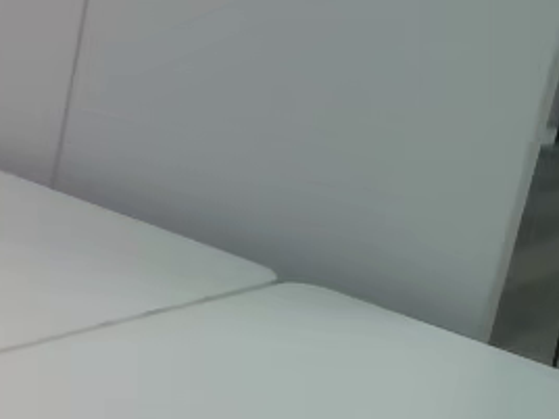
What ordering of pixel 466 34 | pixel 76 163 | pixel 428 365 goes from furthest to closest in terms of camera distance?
pixel 76 163
pixel 466 34
pixel 428 365

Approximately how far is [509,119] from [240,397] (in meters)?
0.339

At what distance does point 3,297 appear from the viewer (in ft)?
2.468

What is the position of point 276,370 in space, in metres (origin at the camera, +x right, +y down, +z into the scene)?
(-0.002, 0.091, 0.721)

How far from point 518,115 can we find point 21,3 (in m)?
0.431

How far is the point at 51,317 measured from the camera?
0.732 meters

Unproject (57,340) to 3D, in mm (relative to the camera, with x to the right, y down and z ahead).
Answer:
(-118, 70, 695)

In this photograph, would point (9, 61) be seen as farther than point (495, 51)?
Yes

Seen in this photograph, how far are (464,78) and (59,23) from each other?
35.0 centimetres

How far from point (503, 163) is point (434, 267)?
0.094 m

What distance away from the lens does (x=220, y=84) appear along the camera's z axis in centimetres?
100.1

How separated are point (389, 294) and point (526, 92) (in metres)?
0.184

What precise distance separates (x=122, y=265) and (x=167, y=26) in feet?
0.784

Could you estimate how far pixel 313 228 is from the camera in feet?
3.198

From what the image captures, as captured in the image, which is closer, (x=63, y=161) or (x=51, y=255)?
(x=51, y=255)

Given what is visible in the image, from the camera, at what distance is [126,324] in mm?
747

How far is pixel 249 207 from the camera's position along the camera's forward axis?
998 millimetres

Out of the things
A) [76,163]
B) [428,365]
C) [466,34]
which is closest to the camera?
[428,365]

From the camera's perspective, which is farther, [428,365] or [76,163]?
[76,163]

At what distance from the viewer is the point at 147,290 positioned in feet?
2.693

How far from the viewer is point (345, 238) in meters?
0.964

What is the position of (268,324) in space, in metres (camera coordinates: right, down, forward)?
(-0.007, 0.072, 0.803)

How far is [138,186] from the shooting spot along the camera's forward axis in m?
1.042
